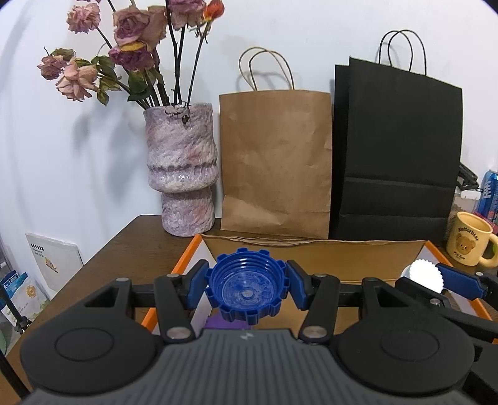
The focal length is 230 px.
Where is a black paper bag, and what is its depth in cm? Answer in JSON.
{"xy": [396, 142], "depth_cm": 32.0}
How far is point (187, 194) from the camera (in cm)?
40.6
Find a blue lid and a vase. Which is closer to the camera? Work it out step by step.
Blue lid: at (248, 283), depth: about 14.1 cm
Vase: at (182, 156), depth: about 36.2 cm
Compare the depths: 14.1 < 36.2
Closer to the camera: blue lid
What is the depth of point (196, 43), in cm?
38.9
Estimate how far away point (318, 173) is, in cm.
39.7
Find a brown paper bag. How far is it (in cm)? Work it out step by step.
Location: (275, 134)
Edge pixels: (220, 142), (331, 142)
Size in pixels = 331 - 220 = 111 px
True size: about 20.7 cm
Distance = focal length * true size / size in pixels = 230 * 20.7 / 111 = 42.9 cm
